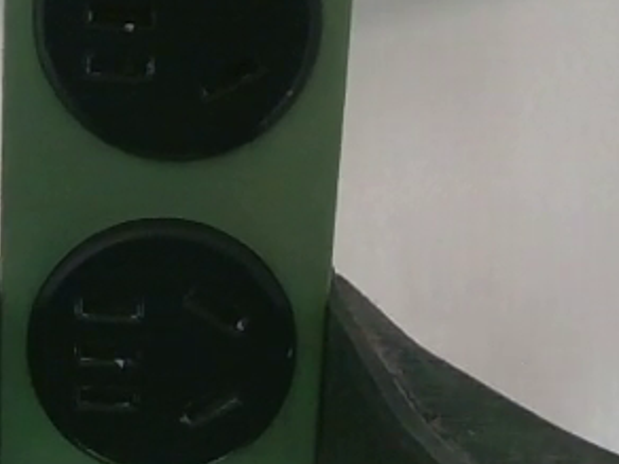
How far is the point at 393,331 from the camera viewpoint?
0.12 m

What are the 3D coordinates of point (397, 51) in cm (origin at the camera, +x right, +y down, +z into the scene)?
(1.8, -3.9, 20.0)

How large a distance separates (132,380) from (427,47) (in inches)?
4.44

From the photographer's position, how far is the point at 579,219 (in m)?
0.23

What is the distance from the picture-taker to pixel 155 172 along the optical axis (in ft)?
0.38

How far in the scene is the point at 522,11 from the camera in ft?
0.66

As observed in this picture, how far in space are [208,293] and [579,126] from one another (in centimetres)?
12.7

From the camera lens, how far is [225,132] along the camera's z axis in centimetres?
11.2

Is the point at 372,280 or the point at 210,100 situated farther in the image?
the point at 372,280

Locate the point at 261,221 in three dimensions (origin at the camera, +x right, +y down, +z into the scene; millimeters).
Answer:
(-7, -1, 120)

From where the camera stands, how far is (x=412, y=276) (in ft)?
0.74

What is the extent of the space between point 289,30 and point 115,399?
5.2cm

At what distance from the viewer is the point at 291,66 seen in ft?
0.36

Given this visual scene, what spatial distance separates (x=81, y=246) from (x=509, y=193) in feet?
0.42

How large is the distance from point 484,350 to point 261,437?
0.12 meters

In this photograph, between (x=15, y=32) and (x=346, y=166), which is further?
(x=346, y=166)

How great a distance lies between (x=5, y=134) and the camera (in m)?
0.11

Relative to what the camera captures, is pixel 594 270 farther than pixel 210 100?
Yes

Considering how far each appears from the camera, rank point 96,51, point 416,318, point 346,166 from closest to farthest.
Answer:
point 96,51 < point 346,166 < point 416,318

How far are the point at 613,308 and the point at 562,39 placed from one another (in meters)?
0.07

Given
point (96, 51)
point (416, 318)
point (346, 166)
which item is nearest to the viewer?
point (96, 51)

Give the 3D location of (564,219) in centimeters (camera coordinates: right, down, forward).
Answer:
(5.9, -0.3, 22.5)

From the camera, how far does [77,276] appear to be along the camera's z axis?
0.369ft
